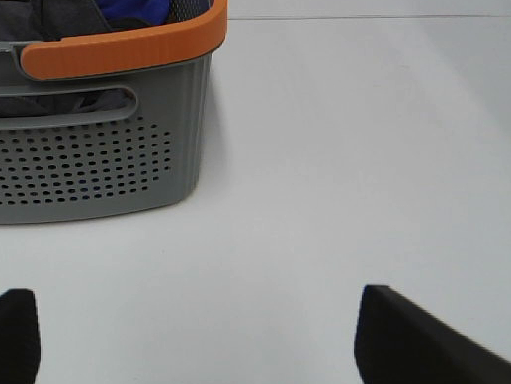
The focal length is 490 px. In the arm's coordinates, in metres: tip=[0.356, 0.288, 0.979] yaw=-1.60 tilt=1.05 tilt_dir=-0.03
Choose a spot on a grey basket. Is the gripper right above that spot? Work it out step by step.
Grey basket: at (80, 164)
Where the gripper would land: below the image
Error right in the image ≈ -0.087 m
Error up in the image ≈ 0.216 m
Image right, in the arm's axes = (cos(yaw), sin(yaw)) = (cos(-1.60), sin(-1.60)) = (-0.029, -1.000)
Image up, in the arm's axes = (-sin(yaw), cos(yaw)) = (1.000, -0.029)
Move = error right × image right + error up × image up = -0.087 × (-0.029, -1.000) + 0.216 × (1.000, -0.029) = (0.219, 0.081) m
Target = tip + move = (0.356, 0.288) + (0.219, 0.081) = (0.575, 0.369) m
Length of the move = √(0.219² + 0.081²) = 0.233 m
Lined up (within 0.02 m)? 0.233 ≥ 0.02, so no
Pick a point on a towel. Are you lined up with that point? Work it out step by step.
Towel: at (31, 15)
Where the gripper would land: below the image
Error right in the image ≈ -0.152 m
Error up in the image ≈ 0.375 m
Image right, in the arm's axes = (cos(yaw), sin(yaw)) = (cos(-1.60), sin(-1.60)) = (-0.029, -1.000)
Image up, in the arm's axes = (-sin(yaw), cos(yaw)) = (1.000, -0.029)
Move = error right × image right + error up × image up = -0.152 × (-0.029, -1.000) + 0.375 × (1.000, -0.029) = (0.379, 0.141) m
Target = tip + move = (0.356, 0.288) + (0.379, 0.141) = (0.735, 0.429) m
Length of the move = √(0.379² + 0.141²) = 0.404 m
Lined up (within 0.02 m)? 0.404 ≥ 0.02, so no
